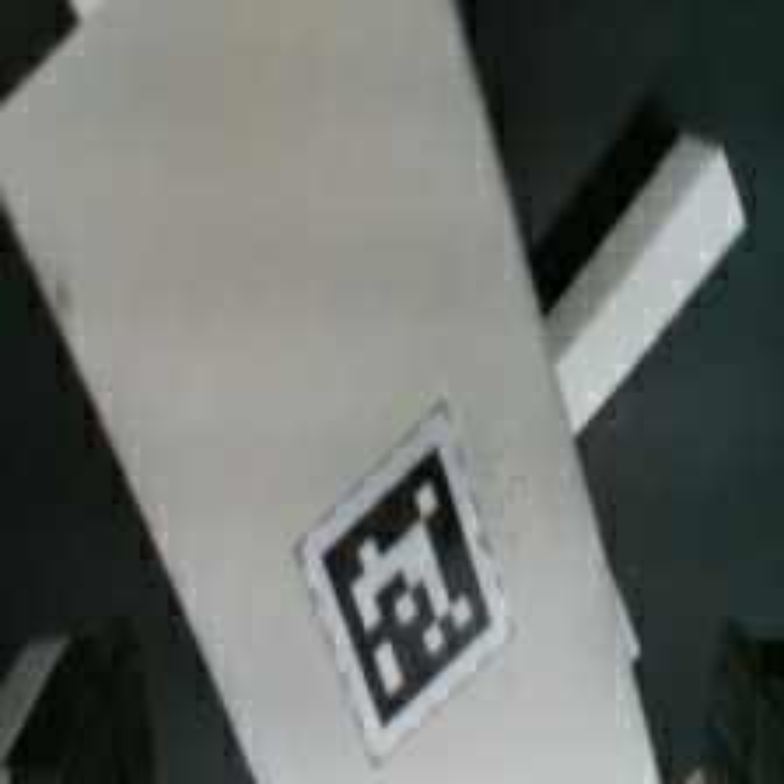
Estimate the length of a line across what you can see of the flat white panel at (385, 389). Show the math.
Real size ~ 6.3 cm
Edges: (119, 464), (544, 345)
Size in pixels = sqrt((544 - 119)**2 + (464 - 345)**2) = 441 px
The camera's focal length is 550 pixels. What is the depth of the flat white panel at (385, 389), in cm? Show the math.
Depth = focal length * real size / size in pixels = 550 * 6.3 / 441 = 7.9 cm
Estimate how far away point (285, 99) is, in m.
0.074
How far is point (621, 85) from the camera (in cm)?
24.0
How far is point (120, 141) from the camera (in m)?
0.074
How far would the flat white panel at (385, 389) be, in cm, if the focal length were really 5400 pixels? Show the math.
Depth = focal length * real size / size in pixels = 5400 * 6.3 / 441 = 77.1 cm
